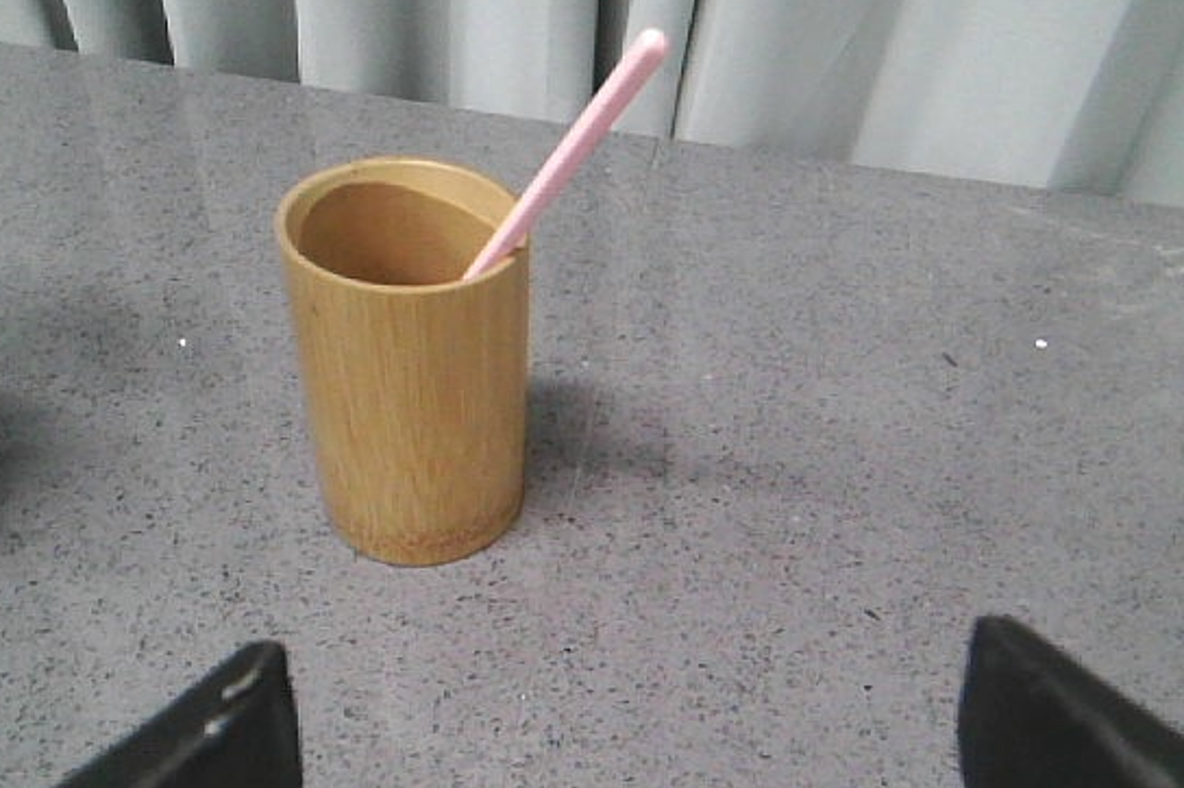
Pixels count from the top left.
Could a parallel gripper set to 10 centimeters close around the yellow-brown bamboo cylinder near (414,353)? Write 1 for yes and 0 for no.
1

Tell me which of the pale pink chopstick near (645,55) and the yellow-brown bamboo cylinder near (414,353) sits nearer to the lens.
pale pink chopstick

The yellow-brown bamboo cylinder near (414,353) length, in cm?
14.7

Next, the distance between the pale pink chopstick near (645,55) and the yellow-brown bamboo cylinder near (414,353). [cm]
11.8

